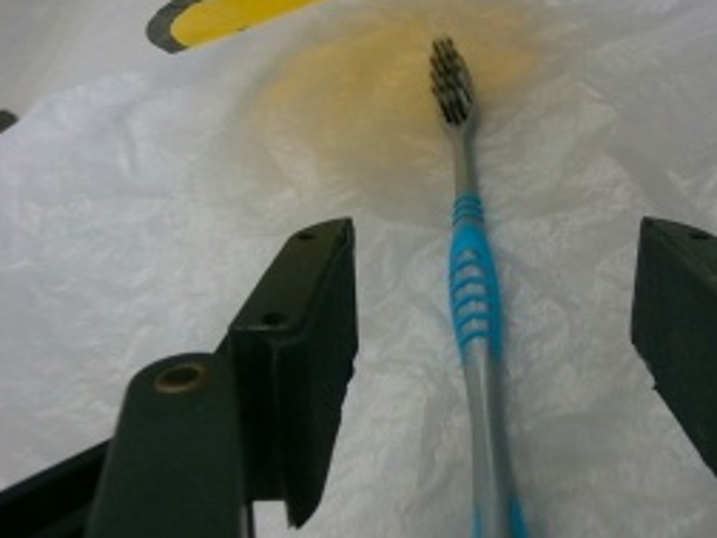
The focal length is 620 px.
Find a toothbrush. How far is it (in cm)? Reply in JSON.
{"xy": [499, 528], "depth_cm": 13.6}
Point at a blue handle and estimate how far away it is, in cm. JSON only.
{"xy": [473, 271], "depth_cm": 16.6}
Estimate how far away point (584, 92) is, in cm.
19.6
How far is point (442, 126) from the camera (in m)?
0.198
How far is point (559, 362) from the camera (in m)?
0.157
